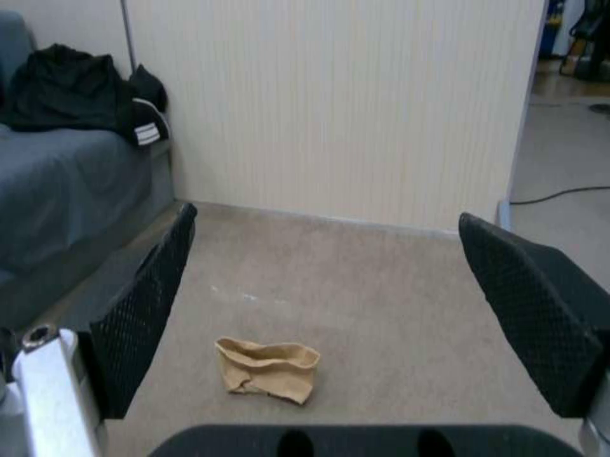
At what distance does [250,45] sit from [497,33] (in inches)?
29.30

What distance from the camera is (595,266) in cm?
90.8

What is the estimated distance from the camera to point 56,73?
1048 millimetres

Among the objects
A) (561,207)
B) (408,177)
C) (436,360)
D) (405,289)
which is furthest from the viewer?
(561,207)

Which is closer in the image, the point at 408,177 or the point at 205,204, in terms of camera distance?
the point at 408,177

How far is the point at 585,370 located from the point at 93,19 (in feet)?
4.81

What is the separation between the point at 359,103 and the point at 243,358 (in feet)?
2.32

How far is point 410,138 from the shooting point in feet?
3.29

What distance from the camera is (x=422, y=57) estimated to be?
926 mm

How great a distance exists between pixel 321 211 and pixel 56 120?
87.4cm

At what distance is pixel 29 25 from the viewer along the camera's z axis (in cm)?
117.8

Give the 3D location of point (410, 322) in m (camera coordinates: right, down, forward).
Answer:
(0.252, 0.170, 0.748)

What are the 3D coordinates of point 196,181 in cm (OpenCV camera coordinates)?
(-43.5, -14.3, 123.9)

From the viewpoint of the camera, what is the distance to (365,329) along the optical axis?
28.79 inches

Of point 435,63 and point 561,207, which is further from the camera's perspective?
point 561,207

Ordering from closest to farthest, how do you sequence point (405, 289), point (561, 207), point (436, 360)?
point (436, 360), point (405, 289), point (561, 207)

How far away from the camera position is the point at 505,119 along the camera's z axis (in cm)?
92.3

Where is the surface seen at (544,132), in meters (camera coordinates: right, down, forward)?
(1.605, -0.487, 2.056)

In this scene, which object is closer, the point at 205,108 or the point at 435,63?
the point at 435,63

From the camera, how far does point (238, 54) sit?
104.5cm

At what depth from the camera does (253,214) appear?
1.19m

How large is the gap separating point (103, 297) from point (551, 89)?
446.3 centimetres

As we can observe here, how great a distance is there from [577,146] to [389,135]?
154.9 centimetres
